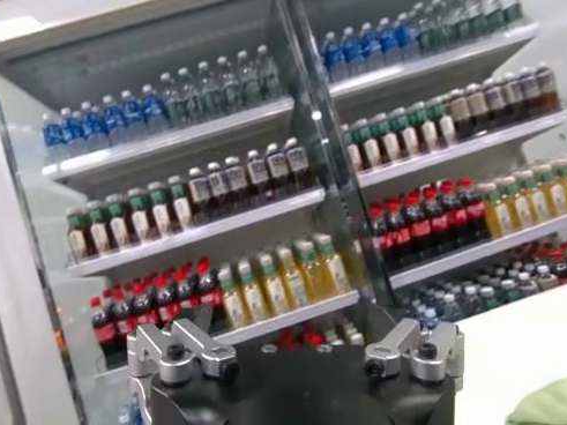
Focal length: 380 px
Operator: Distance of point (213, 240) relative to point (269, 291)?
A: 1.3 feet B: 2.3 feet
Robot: A
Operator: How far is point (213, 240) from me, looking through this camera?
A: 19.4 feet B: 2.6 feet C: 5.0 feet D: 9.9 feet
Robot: C
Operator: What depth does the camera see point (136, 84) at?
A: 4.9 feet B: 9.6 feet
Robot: A
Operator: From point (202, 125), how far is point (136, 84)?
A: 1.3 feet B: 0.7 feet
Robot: A
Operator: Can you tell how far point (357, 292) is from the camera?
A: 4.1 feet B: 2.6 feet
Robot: A
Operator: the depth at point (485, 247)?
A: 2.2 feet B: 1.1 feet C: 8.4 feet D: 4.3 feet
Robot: D
